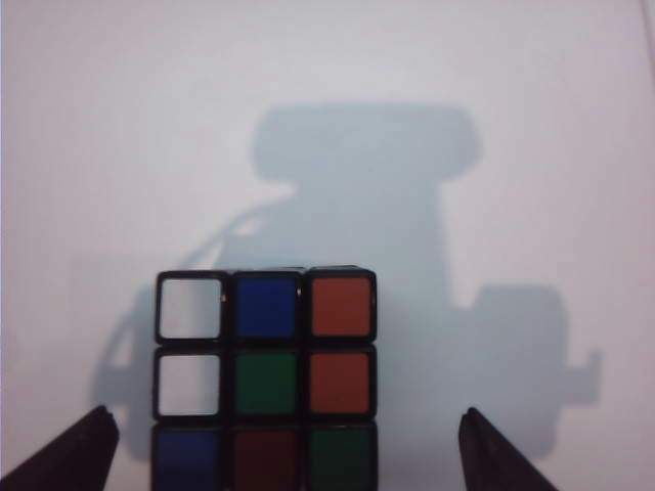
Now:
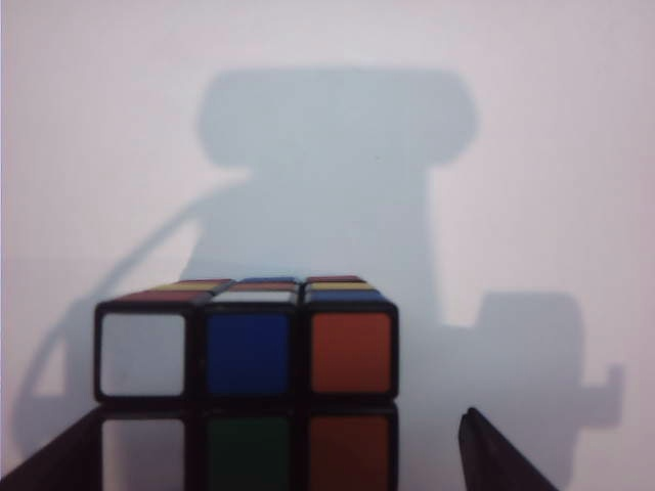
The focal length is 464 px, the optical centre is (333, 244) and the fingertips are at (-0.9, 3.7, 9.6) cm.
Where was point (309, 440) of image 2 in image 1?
[310, 370]
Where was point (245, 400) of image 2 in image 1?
[263, 342]
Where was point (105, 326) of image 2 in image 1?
[164, 288]
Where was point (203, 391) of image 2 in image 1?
[233, 334]
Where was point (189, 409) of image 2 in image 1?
[223, 348]
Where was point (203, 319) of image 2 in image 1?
[233, 283]
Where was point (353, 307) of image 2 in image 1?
[343, 273]
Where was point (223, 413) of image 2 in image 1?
[248, 352]
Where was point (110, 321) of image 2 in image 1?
[167, 284]
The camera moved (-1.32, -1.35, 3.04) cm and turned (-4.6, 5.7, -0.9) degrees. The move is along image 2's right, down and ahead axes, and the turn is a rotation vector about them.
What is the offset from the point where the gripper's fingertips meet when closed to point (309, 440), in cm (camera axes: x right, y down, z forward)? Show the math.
In image 1: (310, 370)
Lens distortion: small
With the camera's turn undone = (310, 370) rotated by (4.6, -5.7, 0.9) degrees = (262, 331)
Disparity in y = 331 − 440 = -109 px
Pixels from centre = 331 − 244 = 87 px
Depth = (focal length × move down − pixels from centre × move ahead) / disparity = (464 × (-1.35) − 87 × 3.04) / (-109) = (-626.4 − 264.48) / (-109) = -890.88 / (-109) = 8.2 cm
Right of the camera = (x − centre x) × depth / focal length = (309 − 333) × 8.2 / 464 = -0.4 cm
Down from the camera = (y − centre y) × depth / focal length = (440 − 244) × 8.2 / 464 = 3.5 cm
Offset = (right, down, depth) − fingertips = (-0.4, 3.5, 8.2) − (-0.9, 3.7, 9.6) = (0.5, -0.2, -1.4) cm
Would the fingertips close on that exact spot? yes
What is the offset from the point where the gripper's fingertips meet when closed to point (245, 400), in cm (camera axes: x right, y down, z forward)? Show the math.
In image 1: (263, 342)
Lens distortion: small
With the camera's turn undone = (263, 342) rotated by (4.6, -5.7, 0.9) degrees = (215, 304)
Disparity in y = 304 − 400 = -96 px
Pixels from centre = 304 − 244 = 60 px
Depth = (focal length × move down − pixels from centre × move ahead) / disparity = (464 × (-1.35) − 60 × 3.04) / (-96) = (-626.4 − 182.4) / (-96) = -808.8 / (-96) = 8.4 cm
Right of the camera = (x − centre x) × depth / focal length = (245 − 333) × 8.4 / 464 = -1.6 cm
Down from the camera = (y − centre y) × depth / focal length = (400 − 244) × 8.4 / 464 = 2.8 cm
Offset = (right, down, depth) − fingertips = (-1.6, 2.8, 8.4) − (-0.9, 3.7, 9.6) = (-0.7, -0.9, -1.2) cm
Would the fingertips close on that exact spot? maybe
